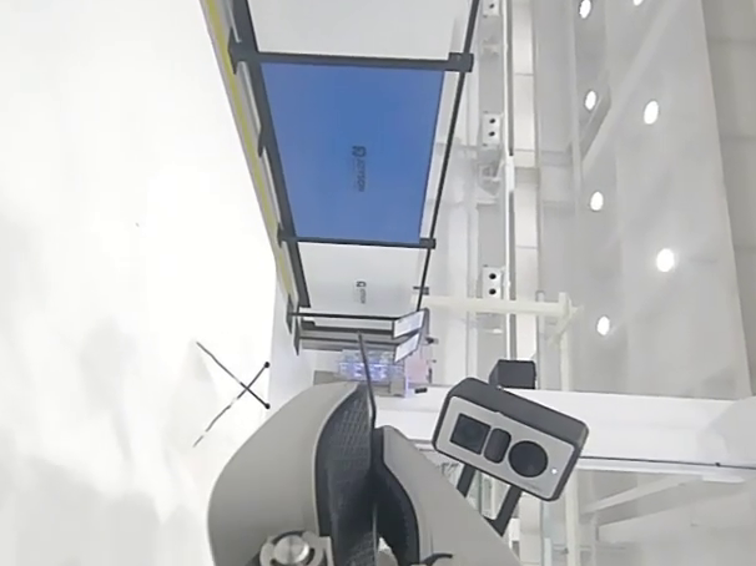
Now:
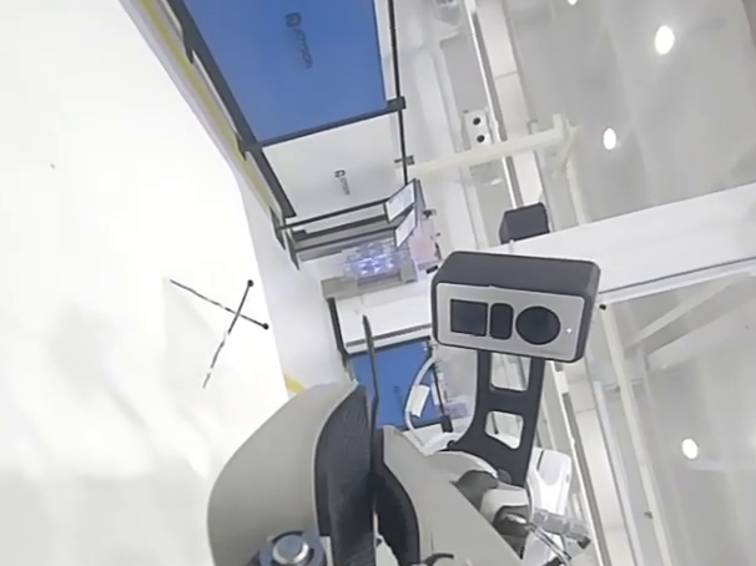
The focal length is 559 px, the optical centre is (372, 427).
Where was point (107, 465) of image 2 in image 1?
[88, 479]
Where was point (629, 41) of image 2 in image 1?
[635, 252]
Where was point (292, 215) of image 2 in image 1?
[307, 305]
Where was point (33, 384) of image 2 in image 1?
[55, 385]
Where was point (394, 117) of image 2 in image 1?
[423, 252]
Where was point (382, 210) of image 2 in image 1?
[390, 325]
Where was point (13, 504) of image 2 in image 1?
[1, 486]
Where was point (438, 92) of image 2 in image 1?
[465, 243]
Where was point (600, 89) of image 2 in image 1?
[604, 283]
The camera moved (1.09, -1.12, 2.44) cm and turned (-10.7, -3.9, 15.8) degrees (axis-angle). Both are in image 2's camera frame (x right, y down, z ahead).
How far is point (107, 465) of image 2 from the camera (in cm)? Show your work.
In image 1: (88, 479)
Lens distortion: small
With the camera's turn undone = (88, 479) rotated by (10.7, 3.9, -15.8) degrees = (147, 443)
Parallax in x = 147 − 107 = 40 px
Pixels from centre = 147 − 372 = -225 px
Depth = (focal length × move right − pixels from centre × move ahead) / parallax = (559 × 1.09 − (-225) × 2.44) / 40 = (609.31 − (-549)) / 40 = 1158.31 / 40 = 29.0 cm
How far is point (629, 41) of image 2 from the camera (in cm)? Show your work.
In image 1: (635, 252)
Lens distortion: small
With the camera's turn undone = (635, 252) rotated by (10.7, 3.9, -15.8) degrees = (629, 39)
Parallax in y = 39 − 41 = -2 px, too small to triangulate
Estimated depth ≈ 440.2 cm
